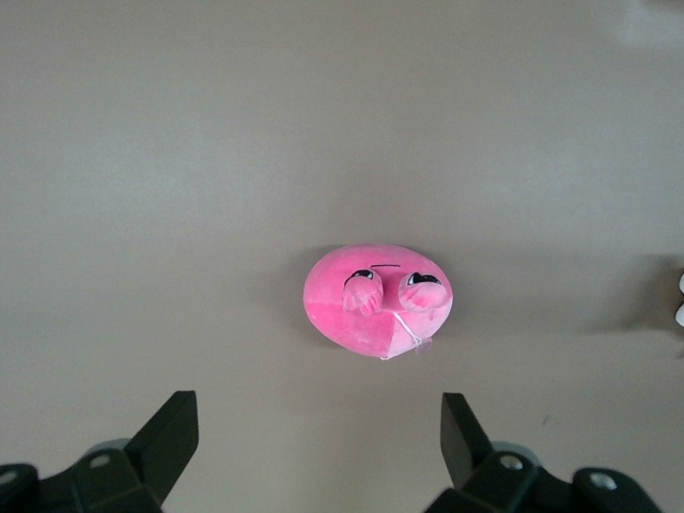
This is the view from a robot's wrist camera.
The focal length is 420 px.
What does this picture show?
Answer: A pink plush toy with a face lies on a plain pale surface beyond two black gripper fingers, with a bit of something white at the right edge.
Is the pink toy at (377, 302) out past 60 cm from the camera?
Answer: no
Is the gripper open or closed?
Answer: The gripper is open.
